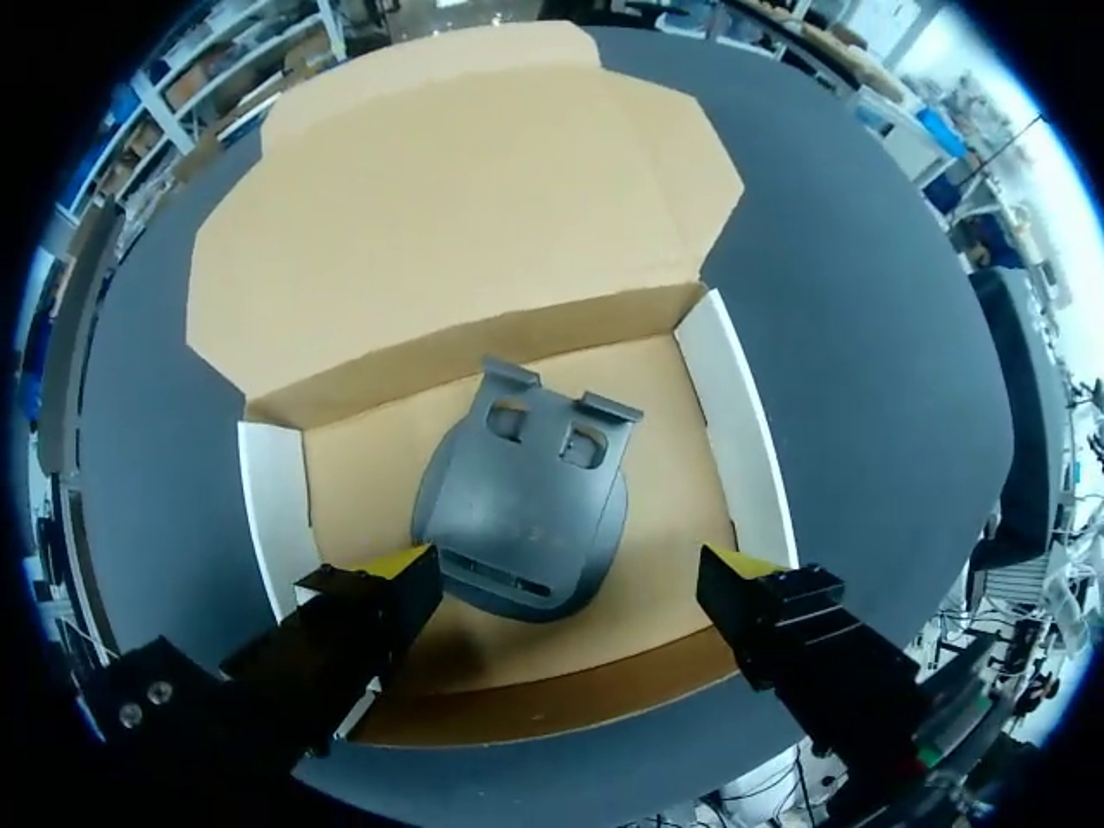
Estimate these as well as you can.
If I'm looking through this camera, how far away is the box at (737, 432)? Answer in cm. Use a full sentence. In camera coordinates, the box at (737, 432) has a depth of 13.7cm.
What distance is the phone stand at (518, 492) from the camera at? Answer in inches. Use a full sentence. Looking through the camera, the phone stand at (518, 492) is about 5.4in away.
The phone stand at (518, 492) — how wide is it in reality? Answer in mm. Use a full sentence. Edge to edge, the phone stand at (518, 492) spans 86mm.
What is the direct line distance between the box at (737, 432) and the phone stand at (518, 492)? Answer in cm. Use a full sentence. The actual distance between the box at (737, 432) and the phone stand at (518, 492) is close to 9.1cm.
